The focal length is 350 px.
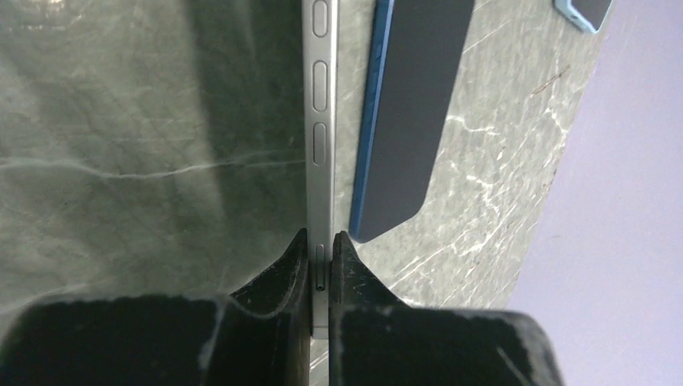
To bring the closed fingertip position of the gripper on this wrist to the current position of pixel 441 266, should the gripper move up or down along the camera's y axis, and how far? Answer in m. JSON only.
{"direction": "down", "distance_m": 0.058}

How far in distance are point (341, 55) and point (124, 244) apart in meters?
0.111

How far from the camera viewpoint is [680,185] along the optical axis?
48.8cm

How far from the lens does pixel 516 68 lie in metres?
0.292

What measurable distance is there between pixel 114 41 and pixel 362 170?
0.398 feet

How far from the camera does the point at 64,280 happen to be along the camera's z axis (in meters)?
0.107

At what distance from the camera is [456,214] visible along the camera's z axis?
33.2 centimetres

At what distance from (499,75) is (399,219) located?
0.478ft

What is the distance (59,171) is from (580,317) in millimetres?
905

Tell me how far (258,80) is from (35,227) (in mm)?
81

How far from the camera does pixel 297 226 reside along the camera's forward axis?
0.576ft

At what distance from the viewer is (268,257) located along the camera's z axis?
170mm

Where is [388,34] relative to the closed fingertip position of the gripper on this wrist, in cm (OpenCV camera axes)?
(2.7, -8.8, 0.4)

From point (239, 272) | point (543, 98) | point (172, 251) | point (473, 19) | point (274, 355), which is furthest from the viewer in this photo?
point (543, 98)

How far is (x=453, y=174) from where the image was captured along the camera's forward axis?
0.947 feet

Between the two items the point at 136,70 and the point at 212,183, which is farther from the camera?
the point at 212,183

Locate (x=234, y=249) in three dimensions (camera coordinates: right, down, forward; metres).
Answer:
(-0.046, 0.024, 0.152)

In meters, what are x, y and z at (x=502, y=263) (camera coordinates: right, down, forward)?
(0.283, 0.119, 0.603)

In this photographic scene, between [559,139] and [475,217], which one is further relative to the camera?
[559,139]

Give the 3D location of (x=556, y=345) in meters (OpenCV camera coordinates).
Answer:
(0.516, 0.359, 0.820)

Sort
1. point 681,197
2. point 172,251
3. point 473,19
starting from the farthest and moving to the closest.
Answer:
point 681,197, point 473,19, point 172,251

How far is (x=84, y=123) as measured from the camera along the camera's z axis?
0.311ft

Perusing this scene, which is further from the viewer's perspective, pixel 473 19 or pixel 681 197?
pixel 681 197

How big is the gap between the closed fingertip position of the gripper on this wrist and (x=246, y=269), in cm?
4.4

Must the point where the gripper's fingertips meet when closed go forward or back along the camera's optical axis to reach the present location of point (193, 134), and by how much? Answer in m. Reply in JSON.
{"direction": "back", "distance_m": 0.031}

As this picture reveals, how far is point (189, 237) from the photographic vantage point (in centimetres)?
13.3

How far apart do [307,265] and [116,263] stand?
2.71 inches
